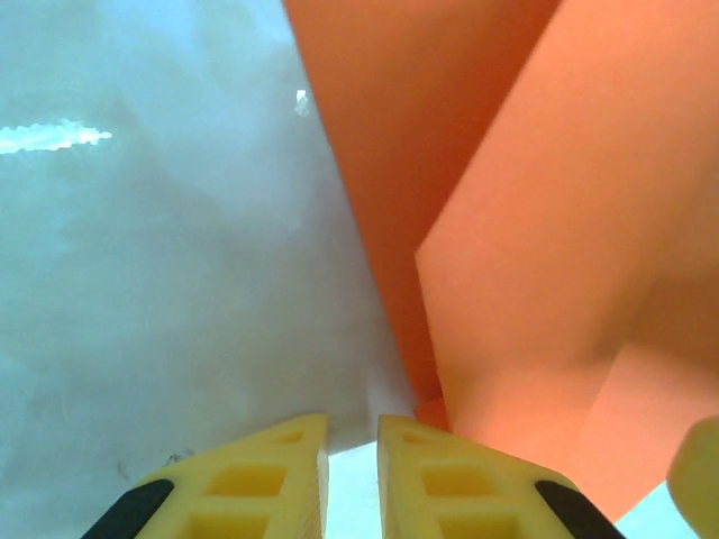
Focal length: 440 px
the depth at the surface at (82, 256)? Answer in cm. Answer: Estimated at 6.8 cm.
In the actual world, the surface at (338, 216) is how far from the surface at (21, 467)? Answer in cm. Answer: Looks like 7.1 cm.
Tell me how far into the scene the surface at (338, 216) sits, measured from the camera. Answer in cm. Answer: Depth: 7.8 cm.
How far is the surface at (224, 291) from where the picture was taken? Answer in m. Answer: Roughly 0.077 m.
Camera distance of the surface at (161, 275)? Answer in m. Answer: Close to 0.072 m.
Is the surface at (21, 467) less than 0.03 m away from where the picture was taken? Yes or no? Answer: No
